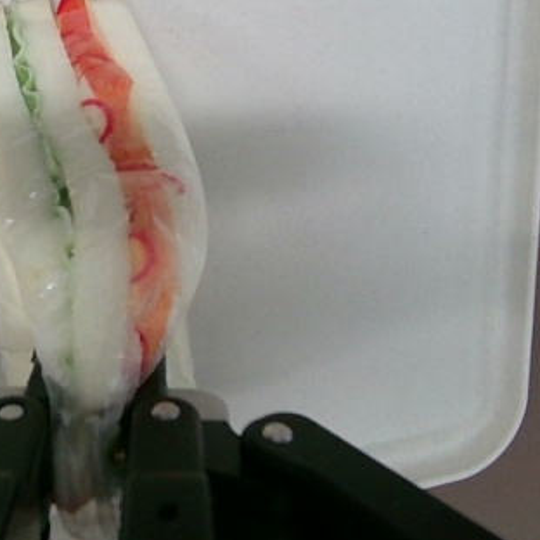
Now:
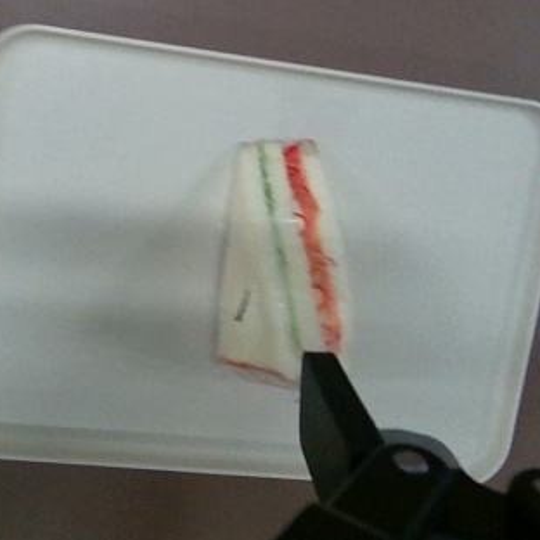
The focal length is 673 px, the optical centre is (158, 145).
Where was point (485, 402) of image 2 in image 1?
[481, 339]
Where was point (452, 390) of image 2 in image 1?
[430, 335]
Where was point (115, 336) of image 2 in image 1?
out of view
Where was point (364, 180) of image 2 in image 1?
[222, 23]
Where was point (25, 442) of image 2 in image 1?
out of view
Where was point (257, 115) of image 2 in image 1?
out of view
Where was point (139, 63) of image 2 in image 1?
out of view
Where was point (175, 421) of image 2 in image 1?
out of view
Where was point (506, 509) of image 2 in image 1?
on the gripper
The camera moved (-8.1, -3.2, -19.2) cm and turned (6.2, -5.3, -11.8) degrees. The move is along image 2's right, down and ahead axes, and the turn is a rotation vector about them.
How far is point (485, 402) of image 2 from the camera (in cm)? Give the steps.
In image 1: (481, 339)
Lens distortion: small
Corrected for the turn = (481, 339) rotated by (-6.2, 5.3, 11.8) degrees = (518, 508)
Disparity in y = 508 - 402 = 106 px
Pixels from centre = 508 - 145 = 363 px
Depth = (focal length × move down - pixels from centre × move ahead) / disparity = (673 × (-3.2) - 363 × (-19.2)) / 106 = (-2153.6 - (-6969.6)) / 106 = 4816 / 106 = 45.4 cm
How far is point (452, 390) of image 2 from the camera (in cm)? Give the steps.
In image 1: (430, 335)
Lens distortion: small
Corrected for the turn = (430, 335) rotated by (-6.2, 5.3, 11.8) degrees = (462, 490)
Disparity in y = 490 - 390 = 100 px
Pixels from centre = 490 - 145 = 345 px
Depth = (focal length × move down - pixels from centre × move ahead) / disparity = (673 × (-3.2) - 345 × (-19.2)) / 100 = (-2153.6 - (-6624)) / 100 = 4470.4 / 100 = 44.7 cm
